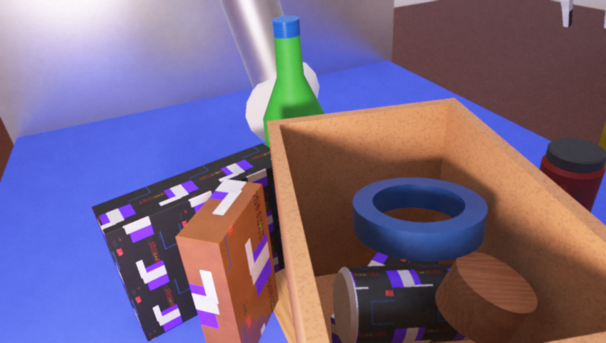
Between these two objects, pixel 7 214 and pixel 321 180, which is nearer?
pixel 321 180

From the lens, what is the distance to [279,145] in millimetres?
397

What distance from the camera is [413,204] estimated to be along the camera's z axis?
41.0 cm

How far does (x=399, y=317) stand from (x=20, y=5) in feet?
3.092

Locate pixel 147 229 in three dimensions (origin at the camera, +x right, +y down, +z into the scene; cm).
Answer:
(-15.3, 5.7, 42.8)

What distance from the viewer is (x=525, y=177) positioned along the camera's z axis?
334 mm

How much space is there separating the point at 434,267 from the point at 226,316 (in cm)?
19.9

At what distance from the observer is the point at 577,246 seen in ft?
0.942

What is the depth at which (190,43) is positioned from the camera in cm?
102.8

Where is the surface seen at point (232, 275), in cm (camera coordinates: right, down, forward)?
(-6.4, 9.5, 39.5)

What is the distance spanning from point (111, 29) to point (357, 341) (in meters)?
0.883

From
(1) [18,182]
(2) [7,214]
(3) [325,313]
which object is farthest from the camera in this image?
(1) [18,182]

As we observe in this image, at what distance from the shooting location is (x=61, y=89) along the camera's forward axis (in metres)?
0.970

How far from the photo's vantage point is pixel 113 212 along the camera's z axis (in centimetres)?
43.4

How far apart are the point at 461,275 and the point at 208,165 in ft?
0.995

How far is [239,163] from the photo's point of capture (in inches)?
19.61

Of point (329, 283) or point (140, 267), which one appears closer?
point (140, 267)
